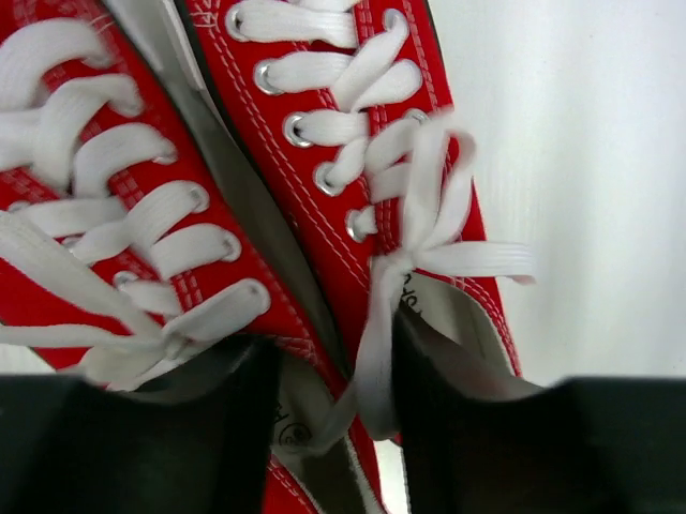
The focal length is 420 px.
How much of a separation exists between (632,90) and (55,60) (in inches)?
9.63

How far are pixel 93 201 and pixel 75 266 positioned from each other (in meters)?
0.016

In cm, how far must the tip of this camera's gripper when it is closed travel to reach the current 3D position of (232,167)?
6.3

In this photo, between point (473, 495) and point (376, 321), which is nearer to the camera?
point (473, 495)

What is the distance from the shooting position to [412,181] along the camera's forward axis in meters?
0.119

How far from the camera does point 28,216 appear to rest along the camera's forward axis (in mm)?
98

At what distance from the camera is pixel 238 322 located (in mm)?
104

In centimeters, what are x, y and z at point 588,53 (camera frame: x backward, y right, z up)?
(-19.9, 11.7, 9.9)

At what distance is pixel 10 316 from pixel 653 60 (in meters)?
0.286

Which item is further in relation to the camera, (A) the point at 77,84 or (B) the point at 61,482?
(A) the point at 77,84

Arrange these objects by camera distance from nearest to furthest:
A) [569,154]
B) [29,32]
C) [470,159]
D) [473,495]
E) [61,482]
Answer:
[61,482], [473,495], [29,32], [470,159], [569,154]

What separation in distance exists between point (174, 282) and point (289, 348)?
0.034 meters

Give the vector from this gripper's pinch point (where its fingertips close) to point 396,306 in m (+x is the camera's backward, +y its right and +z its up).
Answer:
(0.027, 0.018, 0.005)

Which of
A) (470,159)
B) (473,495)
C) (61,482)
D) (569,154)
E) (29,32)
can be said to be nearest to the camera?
(61,482)

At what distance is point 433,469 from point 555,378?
0.175 m

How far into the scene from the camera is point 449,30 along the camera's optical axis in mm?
177

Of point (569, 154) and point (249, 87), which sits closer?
point (249, 87)

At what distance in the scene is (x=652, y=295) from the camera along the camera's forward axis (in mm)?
239

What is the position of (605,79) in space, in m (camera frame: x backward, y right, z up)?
(-0.204, 0.128, 0.088)

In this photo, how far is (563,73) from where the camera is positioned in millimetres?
196

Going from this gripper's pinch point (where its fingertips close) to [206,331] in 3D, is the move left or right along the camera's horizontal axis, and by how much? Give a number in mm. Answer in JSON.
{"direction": "left", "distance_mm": 30}

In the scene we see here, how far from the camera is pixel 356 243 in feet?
0.408

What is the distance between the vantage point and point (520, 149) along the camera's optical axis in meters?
0.196

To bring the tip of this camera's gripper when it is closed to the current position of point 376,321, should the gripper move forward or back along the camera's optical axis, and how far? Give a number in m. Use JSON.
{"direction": "back", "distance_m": 0.036}

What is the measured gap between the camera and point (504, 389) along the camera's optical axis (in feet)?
0.244

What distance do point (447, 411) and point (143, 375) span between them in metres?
0.073

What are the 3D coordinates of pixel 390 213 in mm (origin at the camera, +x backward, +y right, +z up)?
(-126, 14, 14)
